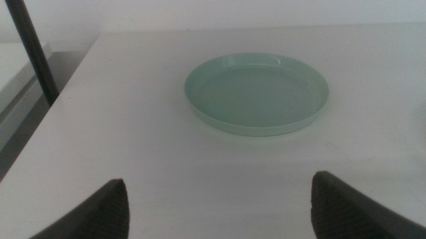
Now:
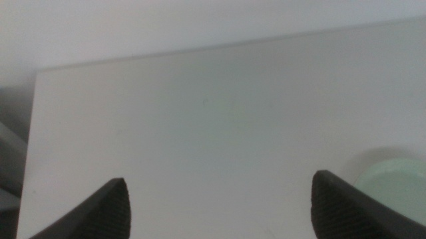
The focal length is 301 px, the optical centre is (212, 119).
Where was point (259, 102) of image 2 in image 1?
[310, 53]
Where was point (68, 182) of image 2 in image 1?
[107, 89]
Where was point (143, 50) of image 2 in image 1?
[197, 16]
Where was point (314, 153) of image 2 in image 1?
[375, 86]
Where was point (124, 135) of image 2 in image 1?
[168, 66]
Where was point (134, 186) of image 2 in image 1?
[172, 95]
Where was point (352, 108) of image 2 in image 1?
[414, 62]
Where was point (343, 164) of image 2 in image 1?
[412, 96]
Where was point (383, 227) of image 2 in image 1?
on the gripper
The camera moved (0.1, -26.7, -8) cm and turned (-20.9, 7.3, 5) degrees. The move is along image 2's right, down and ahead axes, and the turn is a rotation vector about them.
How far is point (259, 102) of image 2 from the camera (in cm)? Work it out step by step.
In image 1: (310, 53)
Lens distortion: small
Without the rotation = (310, 53) rotated by (20.9, -7.3, -5) degrees = (269, -82)
Disparity in y = -82 - 102 = -184 px
Pixels from centre = -82 - 119 = -201 px
Depth = (focal length · move down - pixels from centre · move ahead) / disparity = (301 · (-26.7) - (-201) · (-8)) / (-184) = (-8036.7 - 1608) / (-184) = -9644.7 / (-184) = 52.4 cm
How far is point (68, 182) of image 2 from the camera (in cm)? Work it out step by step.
In image 1: (107, 89)
Lens distortion: small
Without the rotation = (107, 89) rotated by (20.9, -7.3, -5) degrees = (39, -24)
Disparity in y = -24 - 182 = -206 px
Pixels from centre = -24 - 119 = -143 px
Depth = (focal length · move down - pixels from centre · move ahead) / disparity = (301 · (-26.7) - (-143) · (-8)) / (-206) = (-8036.7 - 1144) / (-206) = -9180.7 / (-206) = 44.6 cm
